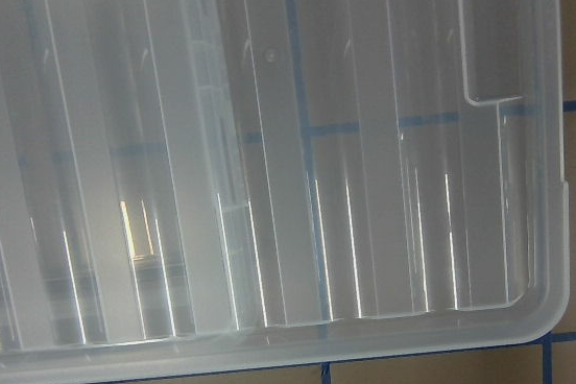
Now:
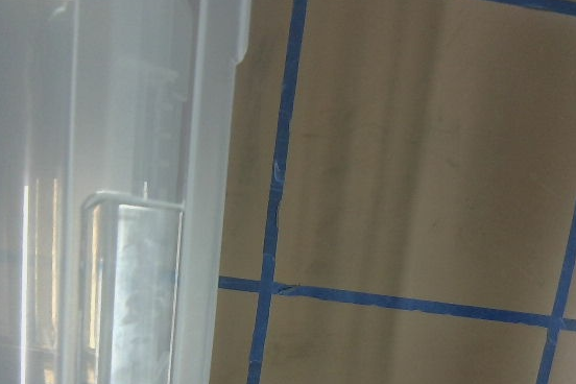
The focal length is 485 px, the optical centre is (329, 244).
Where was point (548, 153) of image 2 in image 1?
out of view
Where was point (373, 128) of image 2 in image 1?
out of view
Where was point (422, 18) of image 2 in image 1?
out of view
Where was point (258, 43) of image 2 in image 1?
out of view
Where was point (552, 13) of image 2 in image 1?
out of view
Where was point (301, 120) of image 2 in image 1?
out of view
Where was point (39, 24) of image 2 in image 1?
out of view
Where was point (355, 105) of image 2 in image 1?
out of view
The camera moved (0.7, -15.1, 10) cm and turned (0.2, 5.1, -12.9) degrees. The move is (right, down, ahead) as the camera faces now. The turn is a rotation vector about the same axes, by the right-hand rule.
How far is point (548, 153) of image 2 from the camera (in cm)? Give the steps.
Match in image 1: out of view, so can't triangulate
Estimated depth ~ 37.3 cm
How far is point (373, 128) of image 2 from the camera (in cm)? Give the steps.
Match in image 1: out of view, so can't triangulate
Estimated depth ~ 36.3 cm
